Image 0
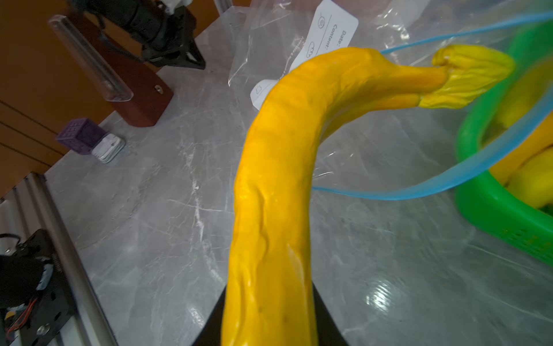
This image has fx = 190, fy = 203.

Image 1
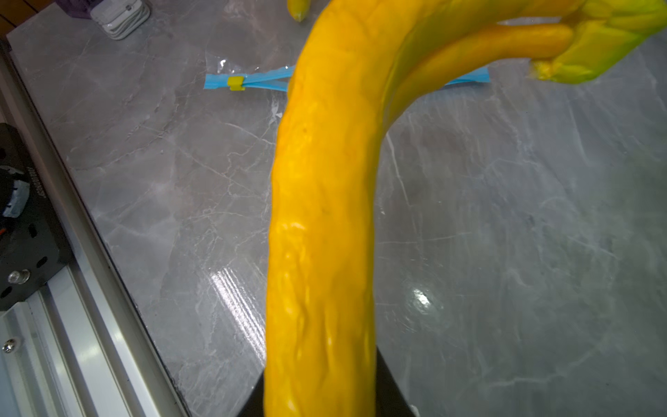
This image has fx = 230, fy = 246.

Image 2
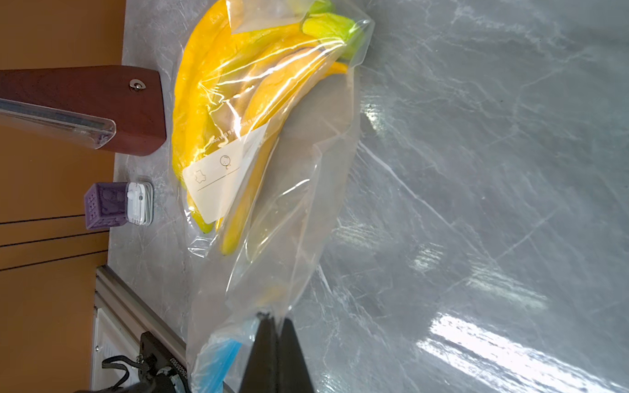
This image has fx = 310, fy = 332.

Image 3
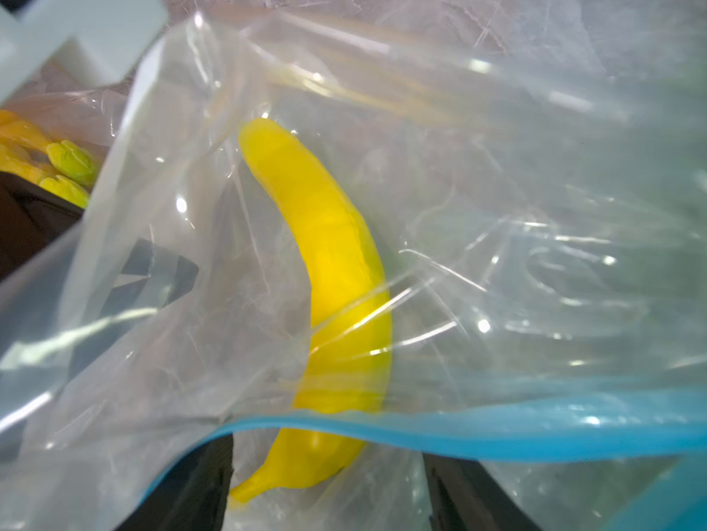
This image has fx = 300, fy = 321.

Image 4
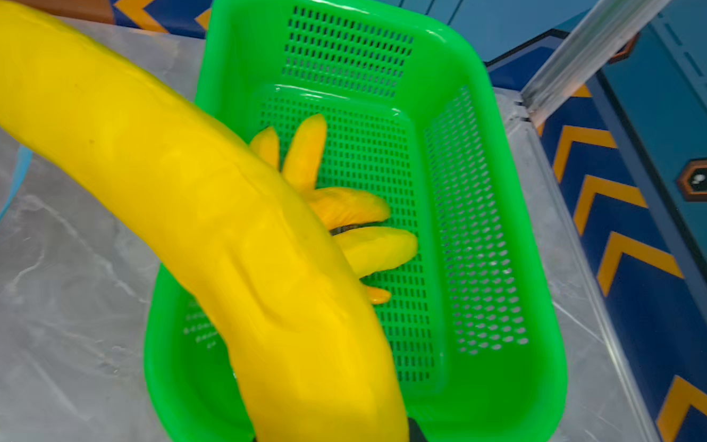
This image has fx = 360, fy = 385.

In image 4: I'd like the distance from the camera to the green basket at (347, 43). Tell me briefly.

It's 379mm away.

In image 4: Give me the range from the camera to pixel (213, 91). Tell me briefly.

It's about 260mm away.

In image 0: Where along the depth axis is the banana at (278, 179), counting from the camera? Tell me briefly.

It's 70mm away.

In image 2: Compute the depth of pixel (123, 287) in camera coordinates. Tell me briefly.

519mm or so.

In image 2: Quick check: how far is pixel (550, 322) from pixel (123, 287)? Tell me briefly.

Somewhere around 572mm.

